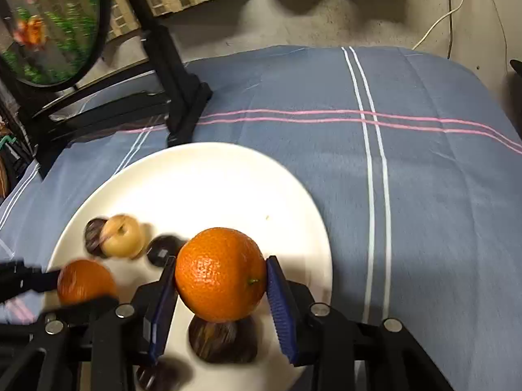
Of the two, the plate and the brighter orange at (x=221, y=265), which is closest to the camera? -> the brighter orange
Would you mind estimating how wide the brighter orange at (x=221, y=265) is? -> 4.0 cm
